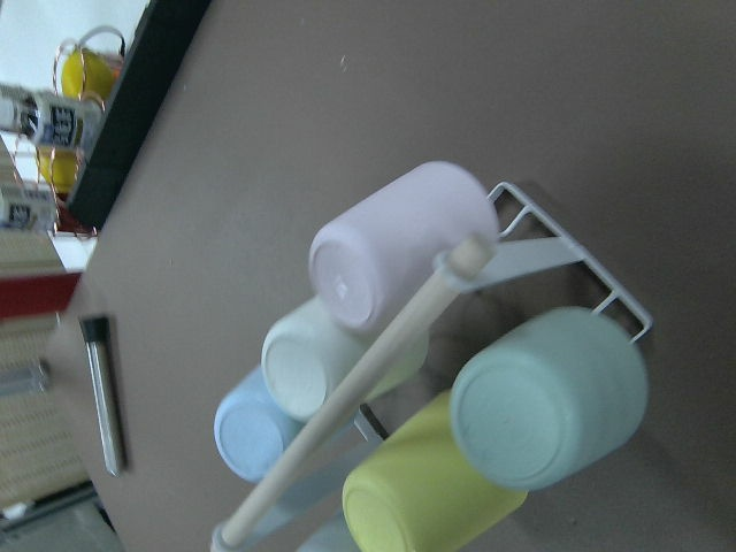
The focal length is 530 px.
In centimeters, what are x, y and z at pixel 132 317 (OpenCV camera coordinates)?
(-29.1, 4.8, 66.0)

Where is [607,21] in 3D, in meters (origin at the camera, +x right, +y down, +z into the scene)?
(0.150, -0.162, 0.334)

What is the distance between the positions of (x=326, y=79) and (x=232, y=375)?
31.1 cm

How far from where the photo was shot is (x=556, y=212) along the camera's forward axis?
1.184ft

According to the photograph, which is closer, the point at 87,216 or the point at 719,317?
the point at 719,317

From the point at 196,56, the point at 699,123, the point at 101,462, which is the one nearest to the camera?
the point at 699,123

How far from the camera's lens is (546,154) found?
0.362 m

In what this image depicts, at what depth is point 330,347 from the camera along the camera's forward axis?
30.0 centimetres

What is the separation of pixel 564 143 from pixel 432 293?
0.184 m

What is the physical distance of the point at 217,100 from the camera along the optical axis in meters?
0.543

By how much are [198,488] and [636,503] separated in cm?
46.7

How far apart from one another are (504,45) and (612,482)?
306 millimetres

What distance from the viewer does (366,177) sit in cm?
44.8

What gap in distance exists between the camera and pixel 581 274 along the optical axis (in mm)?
354

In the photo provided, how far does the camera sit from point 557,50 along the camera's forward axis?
353 mm

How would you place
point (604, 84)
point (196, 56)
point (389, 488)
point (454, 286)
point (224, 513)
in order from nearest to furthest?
point (454, 286)
point (389, 488)
point (604, 84)
point (196, 56)
point (224, 513)

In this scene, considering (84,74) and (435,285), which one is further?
(84,74)

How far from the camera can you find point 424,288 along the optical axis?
24.0 cm

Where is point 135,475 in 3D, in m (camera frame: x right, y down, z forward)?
(-0.301, 0.253, 0.689)

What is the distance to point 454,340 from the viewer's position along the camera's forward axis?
1.348 feet

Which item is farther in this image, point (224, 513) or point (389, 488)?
point (224, 513)

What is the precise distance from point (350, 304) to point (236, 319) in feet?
0.984

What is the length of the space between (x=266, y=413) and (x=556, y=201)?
234 mm
